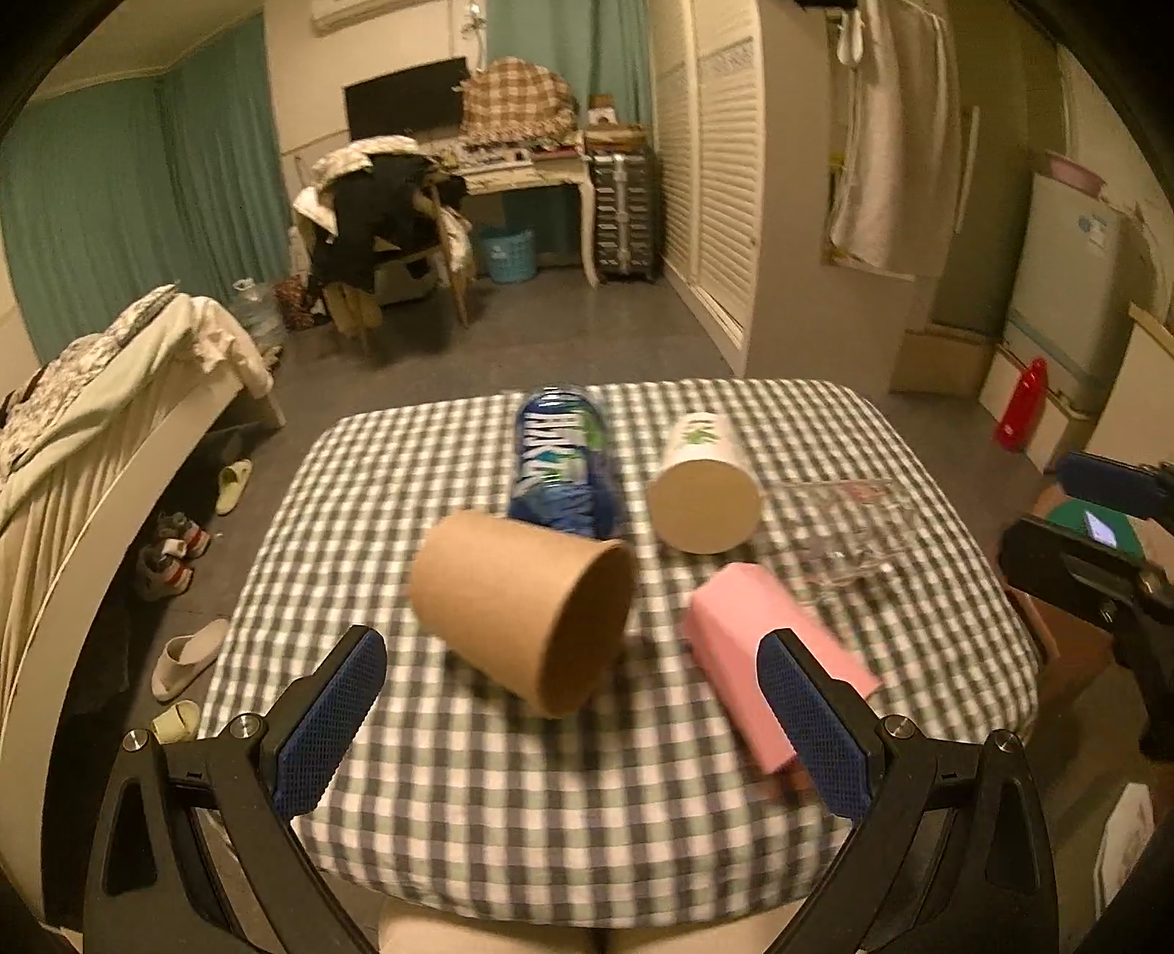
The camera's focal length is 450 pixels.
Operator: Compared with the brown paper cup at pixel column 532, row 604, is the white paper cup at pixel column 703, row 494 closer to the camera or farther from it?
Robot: farther
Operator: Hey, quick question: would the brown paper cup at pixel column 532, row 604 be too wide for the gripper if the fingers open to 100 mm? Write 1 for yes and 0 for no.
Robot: 0
